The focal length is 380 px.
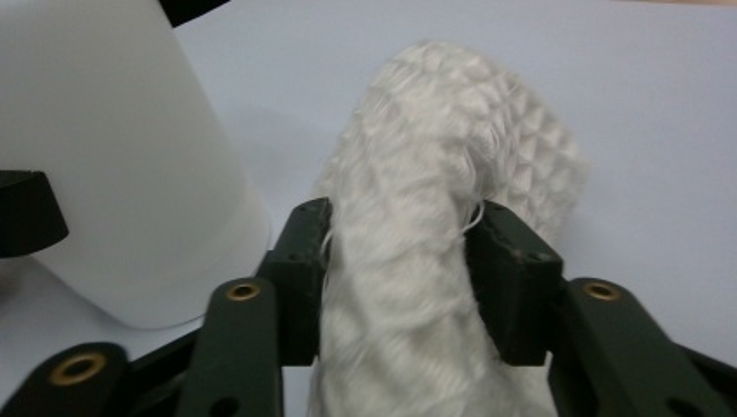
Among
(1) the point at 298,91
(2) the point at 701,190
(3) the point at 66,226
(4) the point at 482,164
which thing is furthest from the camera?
(1) the point at 298,91

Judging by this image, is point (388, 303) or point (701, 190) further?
point (701, 190)

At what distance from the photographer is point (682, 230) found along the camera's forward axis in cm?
15.1

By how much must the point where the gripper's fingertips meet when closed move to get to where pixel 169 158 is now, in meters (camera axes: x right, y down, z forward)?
(-0.076, -0.023, 0.015)

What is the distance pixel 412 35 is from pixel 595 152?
0.190m

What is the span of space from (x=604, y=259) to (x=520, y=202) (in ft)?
0.223

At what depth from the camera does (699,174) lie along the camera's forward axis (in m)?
0.168

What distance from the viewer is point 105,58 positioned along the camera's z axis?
0.103 metres

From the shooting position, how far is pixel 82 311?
174 millimetres

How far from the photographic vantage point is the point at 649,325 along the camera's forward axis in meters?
0.060

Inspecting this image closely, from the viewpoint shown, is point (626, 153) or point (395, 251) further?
point (626, 153)

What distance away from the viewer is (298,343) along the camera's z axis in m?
0.073

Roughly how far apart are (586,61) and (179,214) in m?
0.258

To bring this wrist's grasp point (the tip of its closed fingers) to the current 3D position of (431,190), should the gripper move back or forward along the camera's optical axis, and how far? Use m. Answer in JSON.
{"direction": "back", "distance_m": 0.037}

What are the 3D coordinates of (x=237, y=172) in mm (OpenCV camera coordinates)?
(-56, -15, 162)

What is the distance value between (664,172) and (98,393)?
0.705ft

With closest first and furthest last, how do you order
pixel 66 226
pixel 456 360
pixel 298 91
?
pixel 456 360 < pixel 66 226 < pixel 298 91

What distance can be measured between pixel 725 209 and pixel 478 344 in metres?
0.157

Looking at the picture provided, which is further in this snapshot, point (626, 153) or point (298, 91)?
point (298, 91)

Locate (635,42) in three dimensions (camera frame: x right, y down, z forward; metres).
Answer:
(0.181, -0.112, 0.253)

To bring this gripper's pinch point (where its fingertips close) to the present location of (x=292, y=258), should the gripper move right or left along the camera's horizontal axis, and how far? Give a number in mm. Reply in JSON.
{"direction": "left", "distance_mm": 23}

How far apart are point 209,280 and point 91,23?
0.100 meters

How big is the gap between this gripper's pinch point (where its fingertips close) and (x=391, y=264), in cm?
4.5

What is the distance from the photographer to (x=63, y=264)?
0.428 feet

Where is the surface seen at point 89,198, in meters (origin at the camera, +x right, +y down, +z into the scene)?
(-0.086, -0.003, 0.116)

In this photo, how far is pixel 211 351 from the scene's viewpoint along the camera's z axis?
0.054 m

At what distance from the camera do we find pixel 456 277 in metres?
0.068
